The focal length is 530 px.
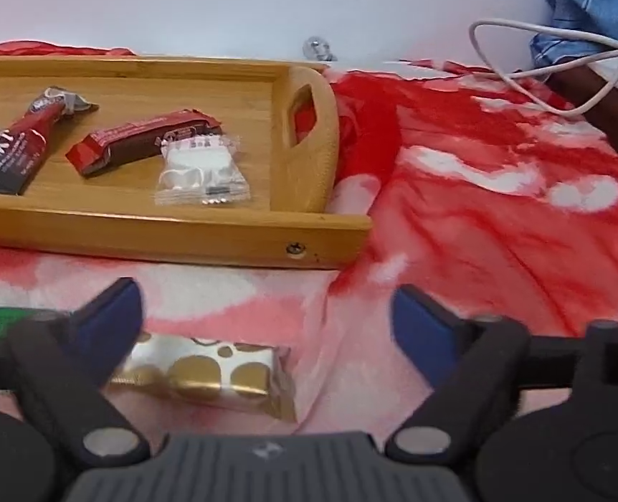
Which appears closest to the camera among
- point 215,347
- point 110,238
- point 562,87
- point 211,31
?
point 215,347

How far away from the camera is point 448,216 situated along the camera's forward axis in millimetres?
277

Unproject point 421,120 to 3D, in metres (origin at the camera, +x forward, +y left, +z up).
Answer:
(0.404, -0.089, 0.100)

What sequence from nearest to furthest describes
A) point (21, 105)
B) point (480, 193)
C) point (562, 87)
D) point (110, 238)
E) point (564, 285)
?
point (110, 238) → point (564, 285) → point (480, 193) → point (21, 105) → point (562, 87)

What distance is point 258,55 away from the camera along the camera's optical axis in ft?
2.057

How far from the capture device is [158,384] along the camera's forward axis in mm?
167

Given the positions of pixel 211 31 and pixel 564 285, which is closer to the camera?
pixel 564 285

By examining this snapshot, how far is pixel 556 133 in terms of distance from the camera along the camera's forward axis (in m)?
0.441

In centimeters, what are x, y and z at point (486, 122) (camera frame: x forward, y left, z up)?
(42.7, -15.2, 10.4)

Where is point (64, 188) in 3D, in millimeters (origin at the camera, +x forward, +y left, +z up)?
(256, 126, 29)

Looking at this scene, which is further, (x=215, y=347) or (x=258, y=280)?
(x=258, y=280)

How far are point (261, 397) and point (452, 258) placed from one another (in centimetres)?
12.4

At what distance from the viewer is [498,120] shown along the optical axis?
43.9 centimetres

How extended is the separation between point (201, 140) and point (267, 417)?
0.511 ft

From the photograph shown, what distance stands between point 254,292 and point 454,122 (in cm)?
26.8

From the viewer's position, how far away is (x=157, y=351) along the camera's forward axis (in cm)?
17.4

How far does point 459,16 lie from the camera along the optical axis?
620 mm

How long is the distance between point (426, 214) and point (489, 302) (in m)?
0.067

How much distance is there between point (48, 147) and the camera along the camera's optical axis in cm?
29.2

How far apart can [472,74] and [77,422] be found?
2.017ft

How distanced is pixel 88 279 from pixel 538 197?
0.857 ft

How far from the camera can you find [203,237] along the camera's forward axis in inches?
8.58

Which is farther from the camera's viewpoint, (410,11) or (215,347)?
(410,11)
